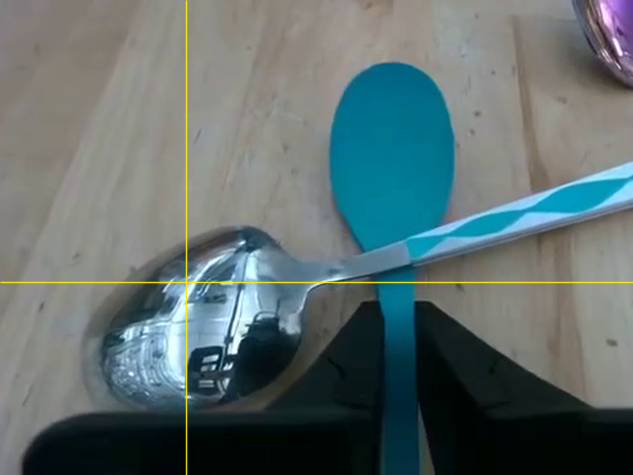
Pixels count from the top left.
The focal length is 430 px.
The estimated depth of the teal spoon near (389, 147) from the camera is 9.1 centimeters.
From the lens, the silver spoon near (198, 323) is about 8.3 centimeters away.
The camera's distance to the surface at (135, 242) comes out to 9.4 centimeters.
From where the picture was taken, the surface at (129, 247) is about 9.3 centimeters away.
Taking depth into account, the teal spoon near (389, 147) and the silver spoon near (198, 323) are 5.3 centimeters apart.
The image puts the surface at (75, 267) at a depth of 9.2 centimeters.
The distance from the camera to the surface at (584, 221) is 9.1 centimeters.
